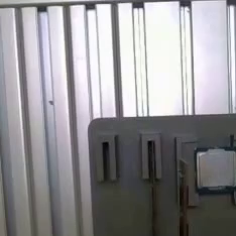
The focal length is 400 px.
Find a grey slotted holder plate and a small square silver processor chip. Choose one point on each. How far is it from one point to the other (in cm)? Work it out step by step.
Grey slotted holder plate: pixel (122, 230), depth ≈ 34.0 cm
Small square silver processor chip: pixel (215, 169), depth ≈ 32.5 cm
Gap in the image plane ≈ 9.2 cm
Depth gap = 34.0 − 32.5 = 1.5 cm
Straight-line distance = √(gap in the image plane² + depth gap²) = √(9.2² + 1.5²) = 9.3 cm
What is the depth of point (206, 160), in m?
0.323
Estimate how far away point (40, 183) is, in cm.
34.1
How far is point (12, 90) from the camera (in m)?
0.332
